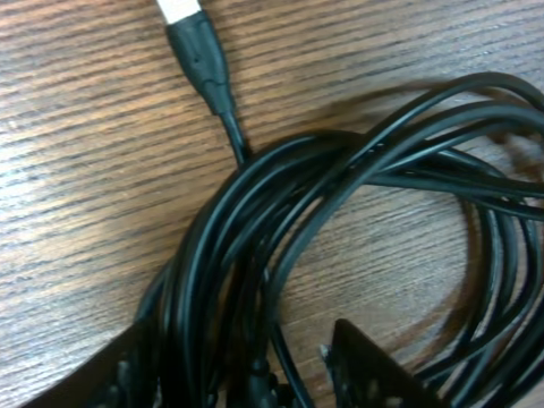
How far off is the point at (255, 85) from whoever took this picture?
Roughly 90 mm
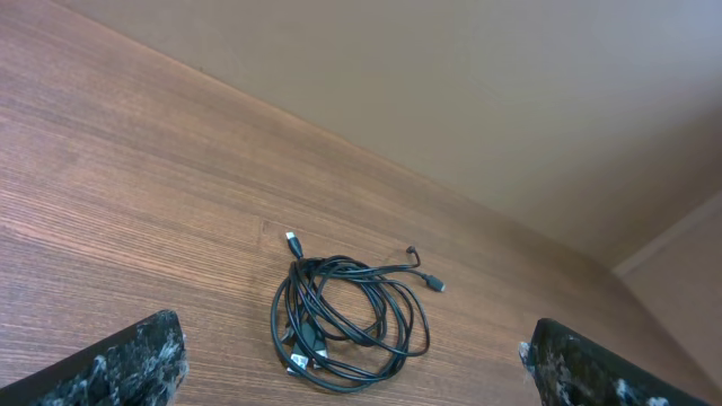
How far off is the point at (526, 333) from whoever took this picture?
Roughly 478 mm
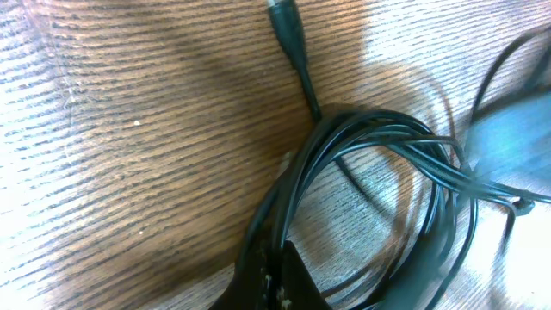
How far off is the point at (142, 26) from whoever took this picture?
Roughly 78 mm
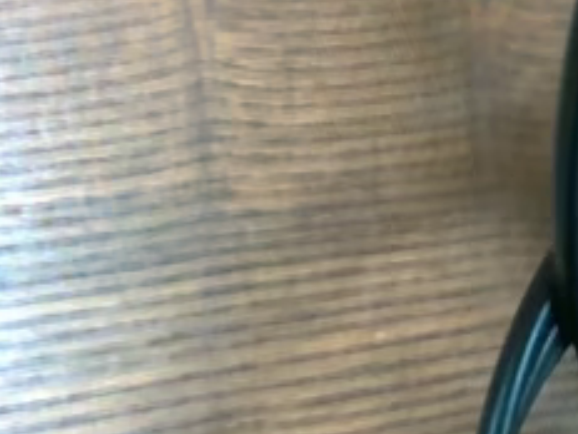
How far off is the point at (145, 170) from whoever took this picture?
Roughly 110 mm
